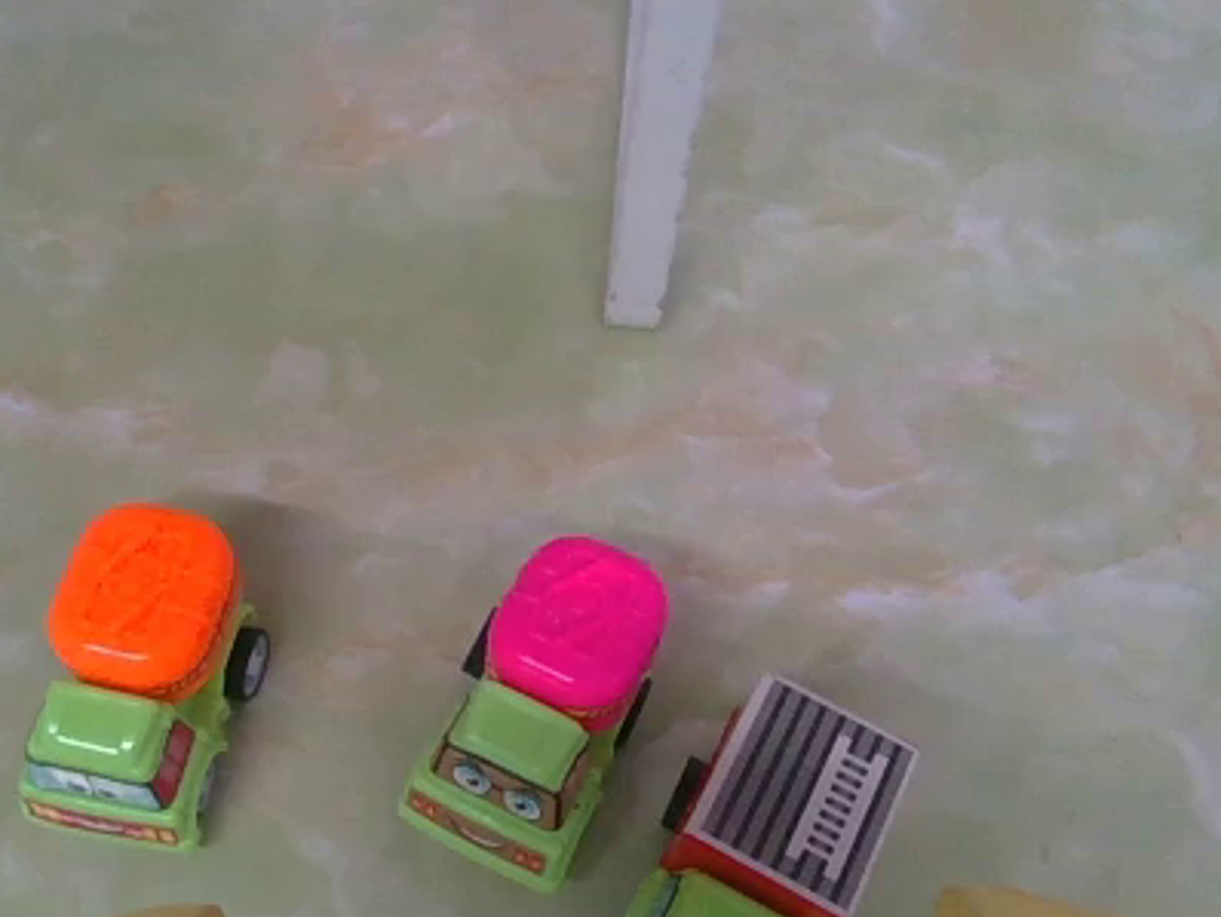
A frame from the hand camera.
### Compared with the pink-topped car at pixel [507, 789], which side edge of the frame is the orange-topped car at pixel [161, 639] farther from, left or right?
Right

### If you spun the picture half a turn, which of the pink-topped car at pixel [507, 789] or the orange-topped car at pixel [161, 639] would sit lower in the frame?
The orange-topped car

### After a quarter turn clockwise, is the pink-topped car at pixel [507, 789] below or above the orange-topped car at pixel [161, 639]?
Below

